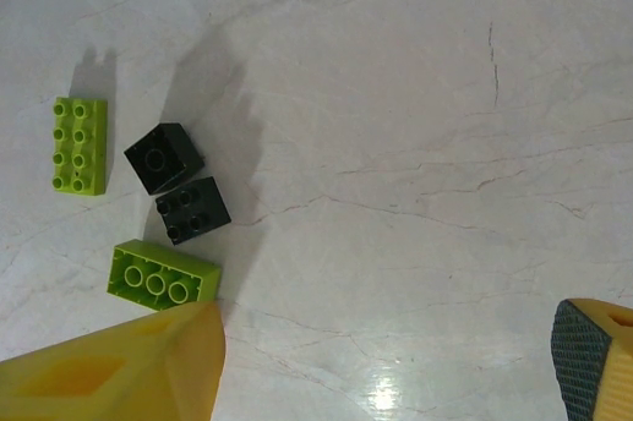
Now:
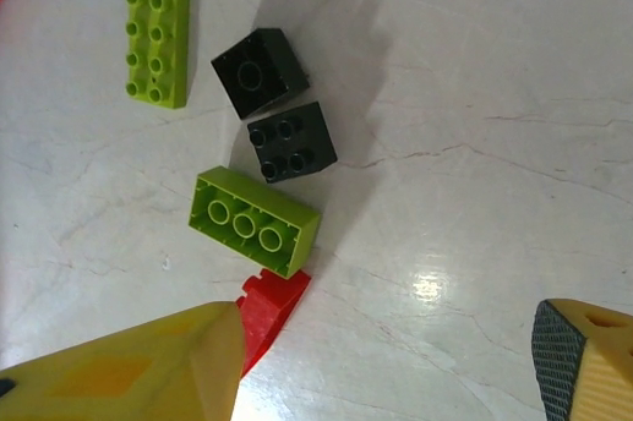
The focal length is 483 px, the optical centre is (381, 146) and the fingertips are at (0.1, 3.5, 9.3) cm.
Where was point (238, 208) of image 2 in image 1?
[150, 271]
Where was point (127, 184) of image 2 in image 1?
[51, 269]
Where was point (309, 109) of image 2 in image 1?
[204, 182]
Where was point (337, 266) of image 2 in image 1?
[238, 312]
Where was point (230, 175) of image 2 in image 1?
[144, 245]
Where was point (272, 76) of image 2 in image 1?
[173, 158]
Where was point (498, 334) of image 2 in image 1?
[371, 348]
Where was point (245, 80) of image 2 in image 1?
[151, 163]
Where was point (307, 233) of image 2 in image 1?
[209, 283]
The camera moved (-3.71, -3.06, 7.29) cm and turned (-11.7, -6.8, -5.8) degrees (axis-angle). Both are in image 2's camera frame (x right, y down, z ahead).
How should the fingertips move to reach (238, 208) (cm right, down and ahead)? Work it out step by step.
In image 1: (150, 271)
Lens distortion: small
With the camera's turn undone = (150, 271) rotated by (11.7, 6.8, 5.8) degrees = (216, 147)
Disparity in y = 147 - 208 = -61 px
Pixels from centre = 147 - 146 = 1 px
Depth = (focal length · move down - pixels from centre · move ahead) / disparity = (483 · (-3.06) - 1 · 7.29) / (-61) = (-1477.98 - 7.29) / (-61) = -1485.27 / (-61) = 24.3 cm
Right of the camera = (x - centre x) · depth / focal length = (238 - 381) · 24.3 / 483 = -7.2 cm
Down from the camera = (y - centre y) · depth / focal length = (208 - 146) · 24.3 / 483 = 3.1 cm
From the fingertips = (right, down, depth) - fingertips = (-7.2, 3.1, 24.3) - (0.1, 3.5, 9.3) = (-7.3, -0.4, 15.0) cm
Between the fingers? no
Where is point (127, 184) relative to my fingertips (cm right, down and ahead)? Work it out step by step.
In image 1: (51, 269)
Lens distortion: small
With the camera's turn undone = (51, 269) rotated by (11.7, 6.8, 5.8) degrees = (130, 135)
Disparity in y = 135 - 184 = -49 px
Pixels from centre = 135 - 146 = -11 px
Depth = (focal length · move down - pixels from centre · move ahead) / disparity = (483 · (-3.06) - (-11) · 7.29) / (-49) = (-1477.98 - (-80.19)) / (-49) = -1397.79 / (-49) = 28.5 cm
Right of the camera = (x - centre x) · depth / focal length = (127 - 381) · 28.5 / 483 = -15.0 cm
Down from the camera = (y - centre y) · depth / focal length = (184 - 146) · 28.5 / 483 = 2.2 cm
From the fingertips = (right, down, depth) - fingertips = (-15.0, 2.2, 28.5) - (0.1, 3.5, 9.3) = (-15.1, -1.3, 19.2) cm
Between the fingers? no
